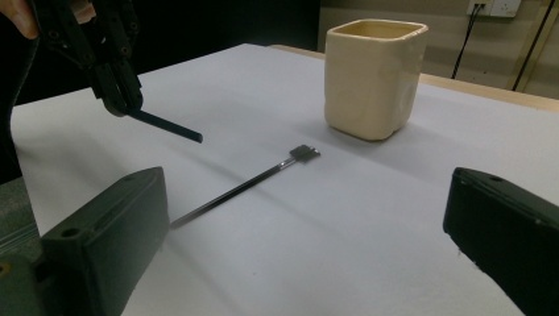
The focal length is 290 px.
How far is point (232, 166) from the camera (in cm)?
29.6
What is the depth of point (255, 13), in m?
1.111
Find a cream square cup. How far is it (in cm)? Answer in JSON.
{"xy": [375, 48], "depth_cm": 25.6}
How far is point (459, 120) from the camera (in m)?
0.342
